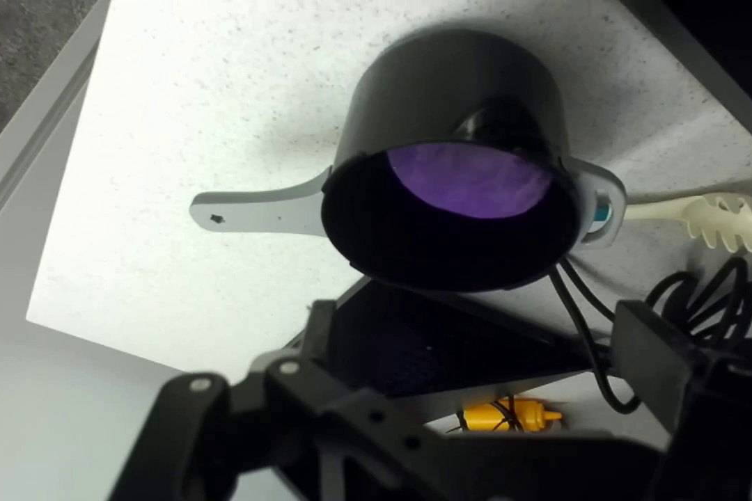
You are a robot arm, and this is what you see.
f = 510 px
Operator: How about the black pot @ <459, 206>, does it exceed 30 centimetres across?
Robot: No.
Operator: How far from the camera would you say the black pot @ <459, 206> is (cm)? Reply in plain English.
Robot: I'd say 23.2 centimetres.
Operator: What distance separates the grey long handle @ <279, 211> from the black pot @ <459, 206> (cm)? Reply in plain English.
Robot: Roughly 8.5 centimetres in a straight line.
